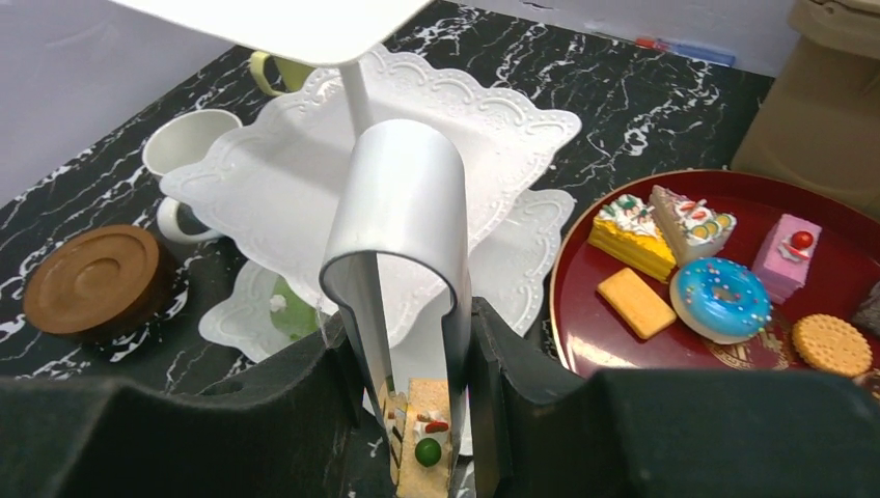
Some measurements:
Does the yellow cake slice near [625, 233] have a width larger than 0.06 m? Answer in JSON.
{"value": false}

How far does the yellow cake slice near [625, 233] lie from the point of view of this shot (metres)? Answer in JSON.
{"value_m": 0.366}

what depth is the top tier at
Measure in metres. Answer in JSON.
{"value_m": 0.147}

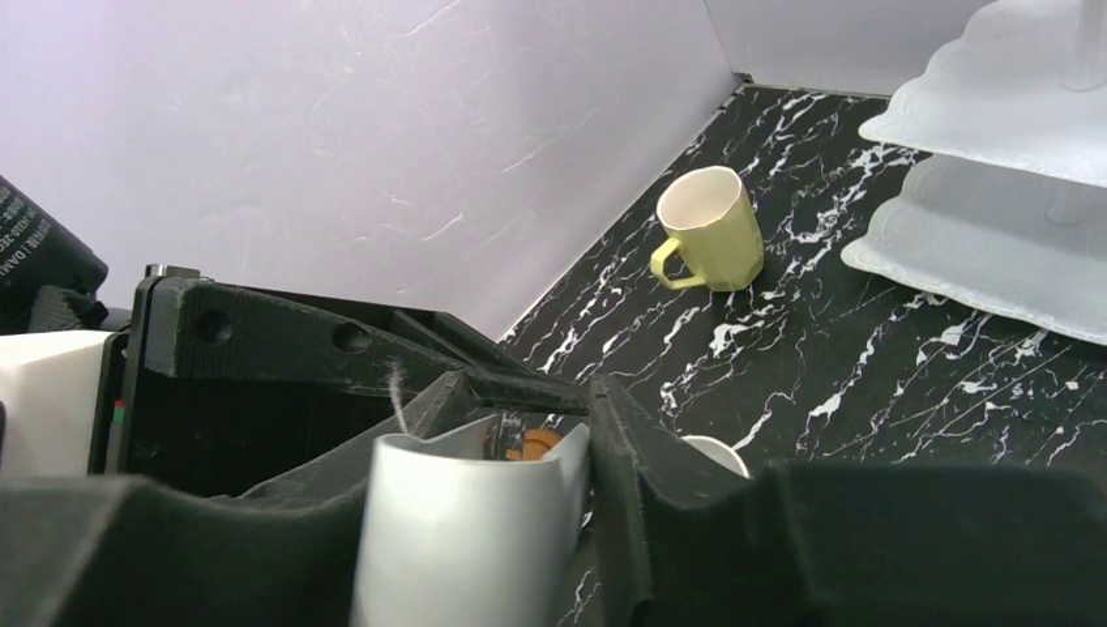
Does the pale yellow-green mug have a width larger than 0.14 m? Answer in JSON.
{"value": false}

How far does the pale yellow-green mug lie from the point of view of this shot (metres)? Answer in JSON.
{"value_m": 0.554}

